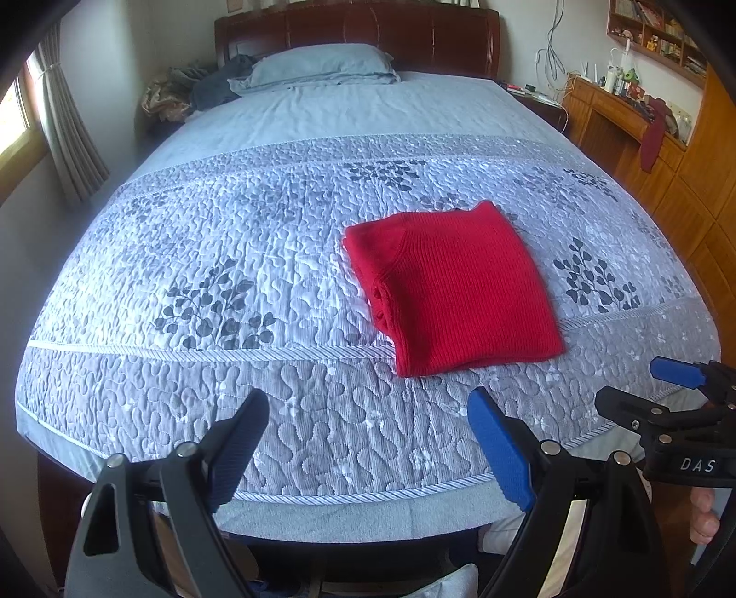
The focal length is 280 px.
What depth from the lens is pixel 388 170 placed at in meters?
0.56

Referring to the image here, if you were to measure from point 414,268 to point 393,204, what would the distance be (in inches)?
8.27

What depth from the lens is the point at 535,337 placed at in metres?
0.29

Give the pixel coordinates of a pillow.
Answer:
[321,64]

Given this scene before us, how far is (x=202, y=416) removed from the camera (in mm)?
259

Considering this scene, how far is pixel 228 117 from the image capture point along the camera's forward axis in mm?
866

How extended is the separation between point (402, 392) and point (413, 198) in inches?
14.70

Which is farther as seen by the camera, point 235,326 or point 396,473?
point 235,326

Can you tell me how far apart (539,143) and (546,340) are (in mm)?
772

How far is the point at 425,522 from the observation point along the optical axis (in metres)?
0.21

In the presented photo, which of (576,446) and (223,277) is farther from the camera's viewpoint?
(223,277)

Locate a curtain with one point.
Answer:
[64, 129]

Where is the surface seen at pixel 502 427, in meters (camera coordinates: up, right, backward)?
(-0.041, 0.048, -0.087)

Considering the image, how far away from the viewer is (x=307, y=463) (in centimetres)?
23.7

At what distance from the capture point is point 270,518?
0.681ft

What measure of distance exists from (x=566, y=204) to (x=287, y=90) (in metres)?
1.28

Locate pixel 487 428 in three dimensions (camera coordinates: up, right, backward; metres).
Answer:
(-0.045, 0.047, -0.096)

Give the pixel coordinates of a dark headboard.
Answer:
(359, 27)

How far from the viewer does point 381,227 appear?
398 mm
